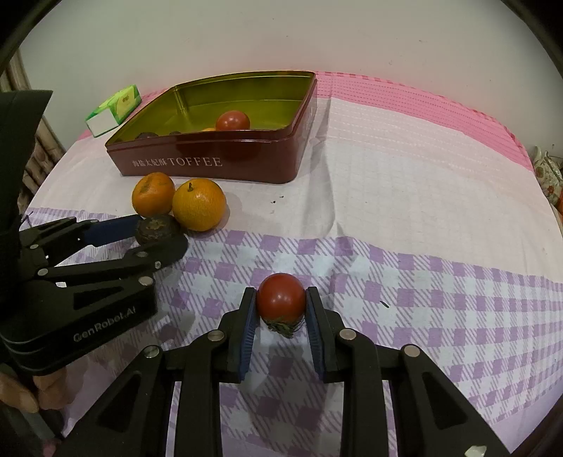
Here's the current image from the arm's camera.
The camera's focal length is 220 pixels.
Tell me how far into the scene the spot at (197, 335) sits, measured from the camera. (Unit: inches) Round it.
5
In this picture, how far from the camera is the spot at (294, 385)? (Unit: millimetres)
102
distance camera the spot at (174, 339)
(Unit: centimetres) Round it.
12
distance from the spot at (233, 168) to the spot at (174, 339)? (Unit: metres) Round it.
0.14
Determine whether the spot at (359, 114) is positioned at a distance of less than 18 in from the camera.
Yes.
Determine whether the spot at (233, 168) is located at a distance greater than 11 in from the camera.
No.
